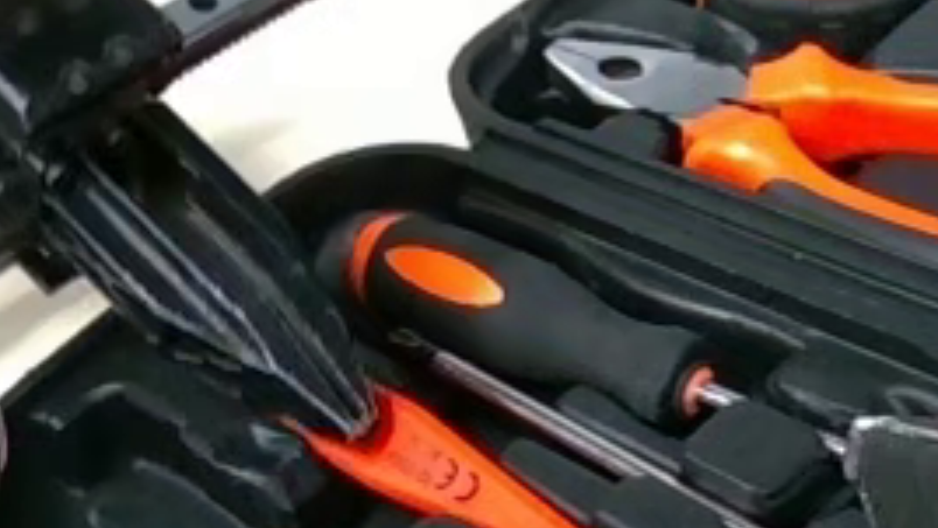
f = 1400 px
* **the screwdriver handle @ (442, 281) breadth:** 2.4 cm.
